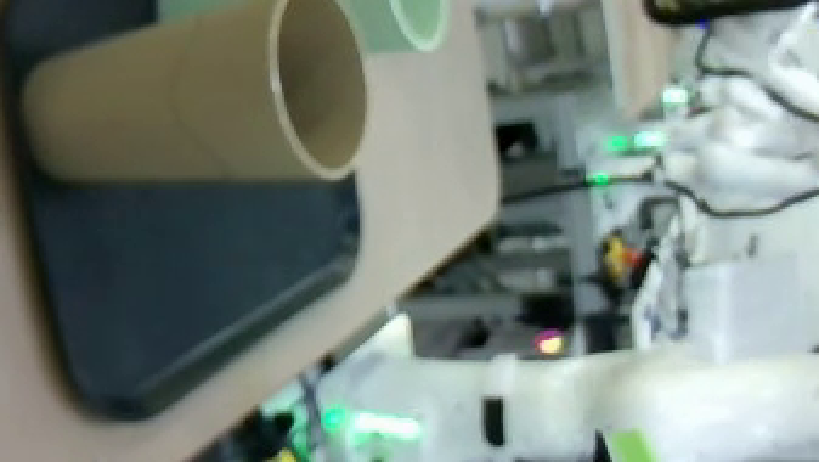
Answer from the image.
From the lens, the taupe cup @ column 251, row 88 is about 34.8 cm away.
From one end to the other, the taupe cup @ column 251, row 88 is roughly 16.7 cm.
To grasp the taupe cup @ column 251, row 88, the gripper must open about 7.1 cm.
